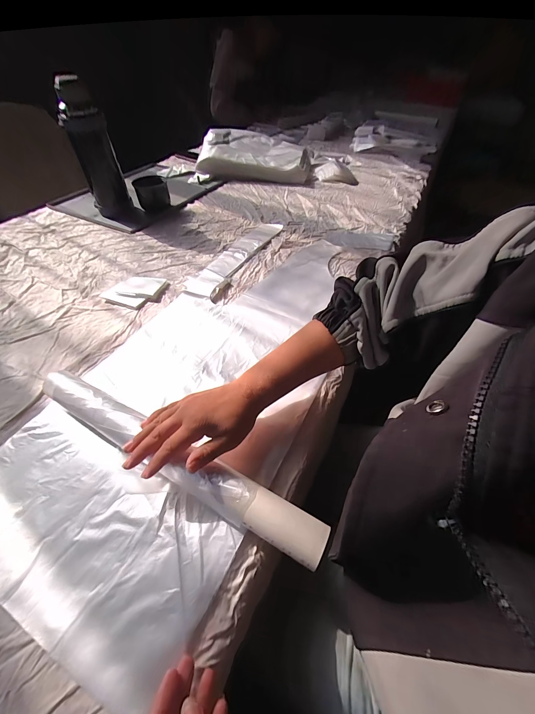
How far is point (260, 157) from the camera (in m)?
0.964
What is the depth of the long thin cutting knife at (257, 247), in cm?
62.5
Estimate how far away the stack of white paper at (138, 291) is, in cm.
55.6
